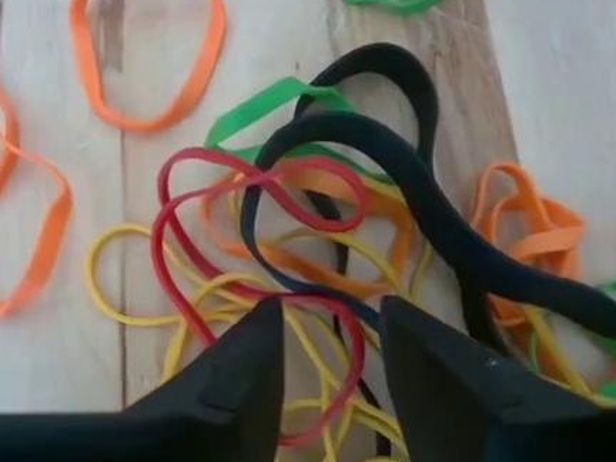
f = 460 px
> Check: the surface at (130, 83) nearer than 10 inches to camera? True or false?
True.
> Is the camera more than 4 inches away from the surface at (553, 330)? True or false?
True.
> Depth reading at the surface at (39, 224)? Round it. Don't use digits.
Six inches.
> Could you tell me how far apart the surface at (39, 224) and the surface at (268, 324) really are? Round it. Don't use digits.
Four inches.
